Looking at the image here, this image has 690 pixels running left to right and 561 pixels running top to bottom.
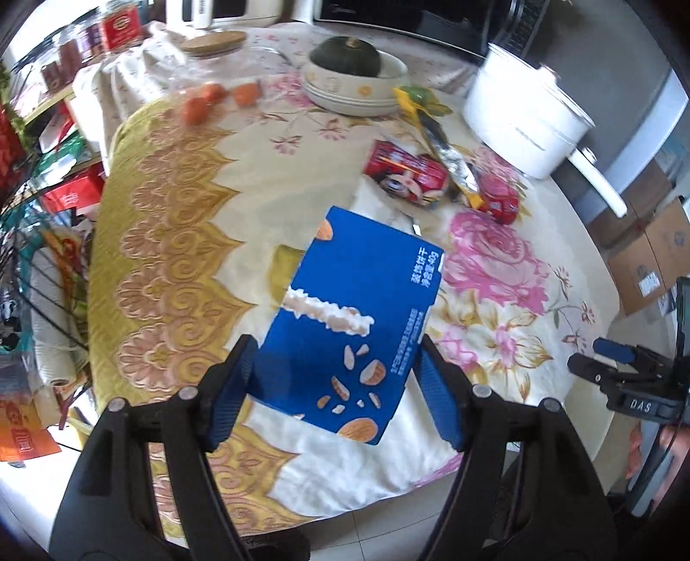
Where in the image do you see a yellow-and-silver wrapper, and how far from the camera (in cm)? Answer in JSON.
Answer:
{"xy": [449, 151], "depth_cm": 24.8}

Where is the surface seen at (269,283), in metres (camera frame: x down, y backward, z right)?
(0.009, -0.213, -0.053)

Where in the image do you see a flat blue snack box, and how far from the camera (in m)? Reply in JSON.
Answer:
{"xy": [358, 319], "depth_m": 0.102}

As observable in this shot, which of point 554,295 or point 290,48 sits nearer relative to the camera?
point 554,295

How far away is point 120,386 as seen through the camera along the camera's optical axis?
0.487 feet

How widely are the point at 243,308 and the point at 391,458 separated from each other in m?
0.167

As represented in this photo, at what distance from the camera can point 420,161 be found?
0.240m

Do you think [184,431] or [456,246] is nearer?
[184,431]

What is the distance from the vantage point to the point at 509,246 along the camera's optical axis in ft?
0.896

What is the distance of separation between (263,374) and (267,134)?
298 mm

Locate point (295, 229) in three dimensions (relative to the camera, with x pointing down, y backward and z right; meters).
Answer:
(-0.039, -0.240, -0.035)

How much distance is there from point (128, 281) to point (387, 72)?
1.419 ft

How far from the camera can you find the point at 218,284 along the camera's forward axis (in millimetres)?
205

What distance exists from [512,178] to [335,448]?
45.2 centimetres

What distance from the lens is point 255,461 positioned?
0.150 meters

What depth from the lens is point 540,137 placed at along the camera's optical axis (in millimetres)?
277

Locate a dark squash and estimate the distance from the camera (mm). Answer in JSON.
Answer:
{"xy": [346, 58], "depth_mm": 265}

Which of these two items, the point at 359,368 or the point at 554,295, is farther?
the point at 554,295

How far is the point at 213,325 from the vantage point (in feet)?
0.623

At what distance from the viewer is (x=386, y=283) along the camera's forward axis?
4.20 inches
